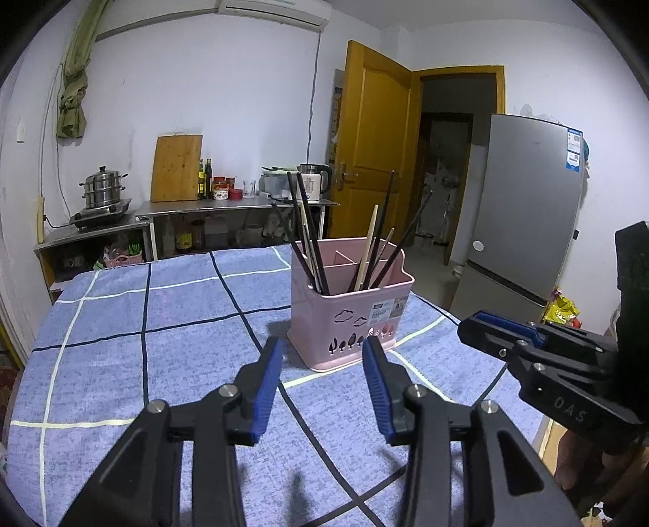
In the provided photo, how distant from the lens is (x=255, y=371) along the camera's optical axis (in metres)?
0.088

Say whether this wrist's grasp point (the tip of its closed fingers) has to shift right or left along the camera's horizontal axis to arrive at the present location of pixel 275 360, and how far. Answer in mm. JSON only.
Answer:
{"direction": "left", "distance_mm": 19}

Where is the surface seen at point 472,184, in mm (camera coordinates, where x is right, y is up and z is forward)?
(1775, 1106, 2381)

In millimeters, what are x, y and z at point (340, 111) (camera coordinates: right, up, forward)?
(132, 1136, 1417)

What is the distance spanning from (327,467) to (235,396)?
0.176m

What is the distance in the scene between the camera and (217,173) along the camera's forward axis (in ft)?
4.767

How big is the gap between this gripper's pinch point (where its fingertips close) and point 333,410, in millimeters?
156

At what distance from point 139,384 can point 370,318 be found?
0.992ft

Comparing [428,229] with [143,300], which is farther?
[428,229]

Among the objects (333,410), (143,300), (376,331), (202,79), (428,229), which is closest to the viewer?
(333,410)

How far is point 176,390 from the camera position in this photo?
23.2 cm

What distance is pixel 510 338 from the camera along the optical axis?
114 millimetres

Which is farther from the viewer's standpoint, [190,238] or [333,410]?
[190,238]

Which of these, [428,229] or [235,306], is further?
[428,229]

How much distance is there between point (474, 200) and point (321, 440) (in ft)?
9.995

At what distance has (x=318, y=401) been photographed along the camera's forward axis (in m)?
0.252

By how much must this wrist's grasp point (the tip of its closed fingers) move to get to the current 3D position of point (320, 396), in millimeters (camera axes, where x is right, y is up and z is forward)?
(-1, -98, 130)

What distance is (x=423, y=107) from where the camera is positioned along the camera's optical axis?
2629 mm

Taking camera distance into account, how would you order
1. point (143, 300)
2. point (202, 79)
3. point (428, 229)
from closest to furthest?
1. point (143, 300)
2. point (202, 79)
3. point (428, 229)

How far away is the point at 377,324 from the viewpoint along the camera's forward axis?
0.317m

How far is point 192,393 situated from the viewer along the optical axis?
0.773ft

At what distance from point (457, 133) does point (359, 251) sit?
337.0 centimetres

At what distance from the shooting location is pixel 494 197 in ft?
2.940

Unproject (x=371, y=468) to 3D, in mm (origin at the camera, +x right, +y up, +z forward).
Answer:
(47, -176, 180)

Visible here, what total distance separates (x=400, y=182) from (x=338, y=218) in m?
0.678

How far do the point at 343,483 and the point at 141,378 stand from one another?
0.257 m

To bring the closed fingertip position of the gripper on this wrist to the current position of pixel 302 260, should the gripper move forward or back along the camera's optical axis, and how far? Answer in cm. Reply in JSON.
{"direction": "forward", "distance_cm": 13.4}
